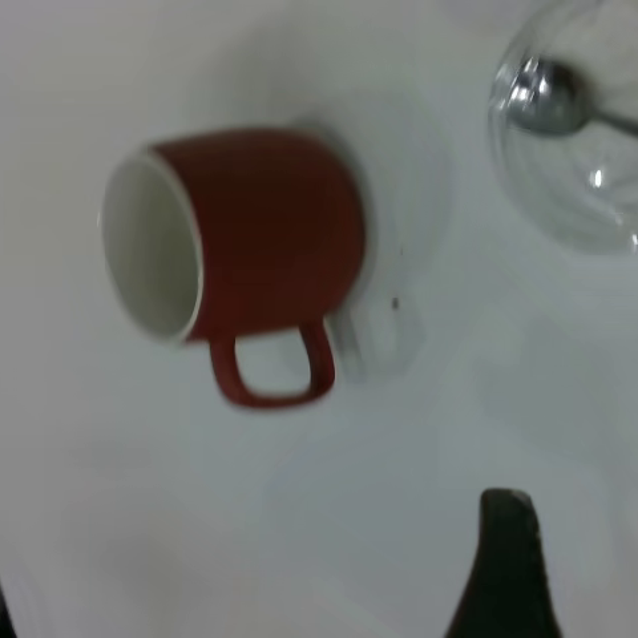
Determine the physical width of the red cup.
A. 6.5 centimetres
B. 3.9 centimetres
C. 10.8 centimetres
C. 10.8 centimetres

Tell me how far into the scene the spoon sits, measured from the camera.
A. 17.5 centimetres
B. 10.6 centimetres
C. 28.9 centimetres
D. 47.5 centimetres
C. 28.9 centimetres

